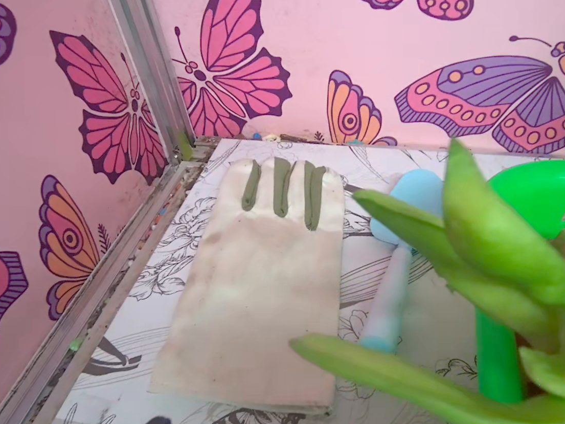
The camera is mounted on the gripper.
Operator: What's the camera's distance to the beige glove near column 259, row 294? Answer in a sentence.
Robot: Looking through the camera, the beige glove near column 259, row 294 is about 283 millimetres away.
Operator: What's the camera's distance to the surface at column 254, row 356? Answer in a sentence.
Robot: Looking through the camera, the surface at column 254, row 356 is about 246 millimetres away.
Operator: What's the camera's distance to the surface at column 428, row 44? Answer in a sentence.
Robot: Looking through the camera, the surface at column 428, row 44 is about 372 millimetres away.
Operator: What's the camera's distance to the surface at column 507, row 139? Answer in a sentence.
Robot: Looking through the camera, the surface at column 507, row 139 is about 404 millimetres away.
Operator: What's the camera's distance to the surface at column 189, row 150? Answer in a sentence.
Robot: Looking through the camera, the surface at column 189, row 150 is about 493 millimetres away.
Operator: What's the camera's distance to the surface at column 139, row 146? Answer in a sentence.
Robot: Looking through the camera, the surface at column 139, row 146 is about 466 millimetres away.
